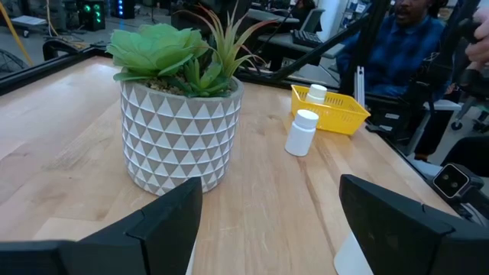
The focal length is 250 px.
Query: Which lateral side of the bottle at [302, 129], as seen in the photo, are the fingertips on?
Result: Left
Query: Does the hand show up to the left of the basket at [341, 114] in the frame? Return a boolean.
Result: True
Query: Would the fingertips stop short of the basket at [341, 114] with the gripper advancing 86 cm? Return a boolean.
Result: False
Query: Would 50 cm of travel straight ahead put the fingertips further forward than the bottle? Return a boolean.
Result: True
